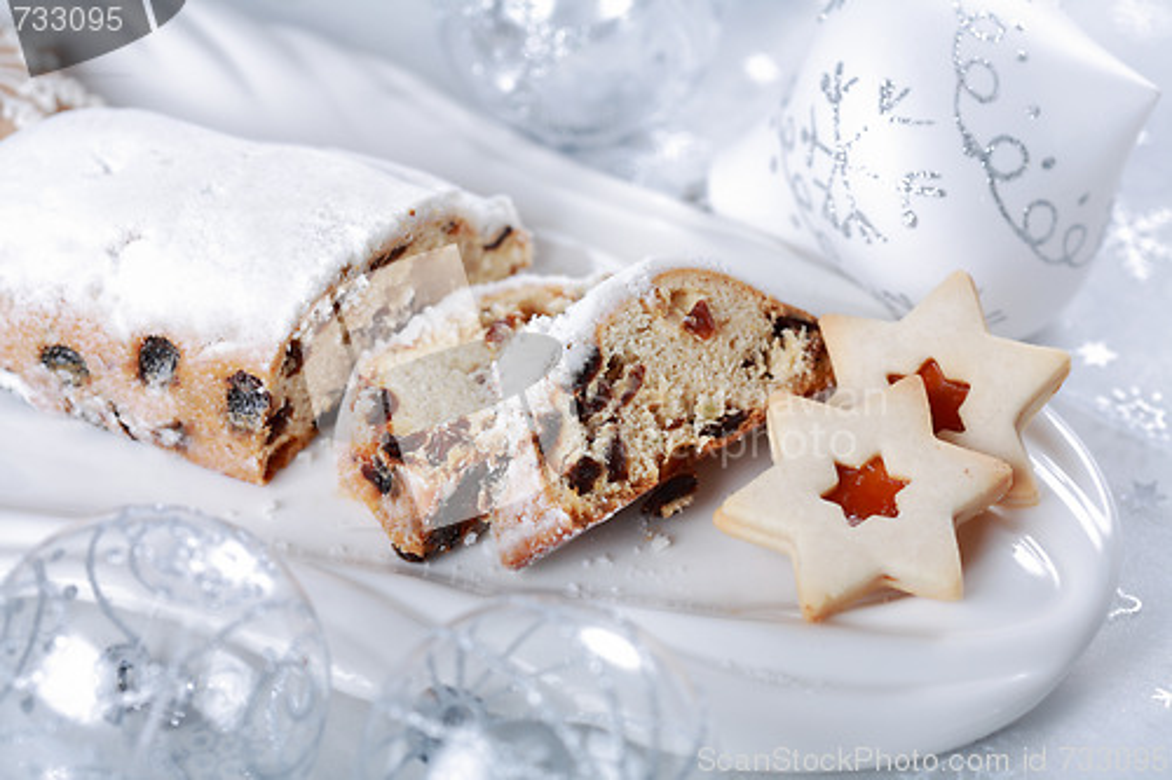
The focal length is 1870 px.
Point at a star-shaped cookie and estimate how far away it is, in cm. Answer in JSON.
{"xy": [880, 504], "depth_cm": 37.5}
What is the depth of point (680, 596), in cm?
38.2
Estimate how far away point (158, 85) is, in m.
0.504
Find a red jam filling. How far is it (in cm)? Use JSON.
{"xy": [866, 490], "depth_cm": 37.7}
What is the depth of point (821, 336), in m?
0.410
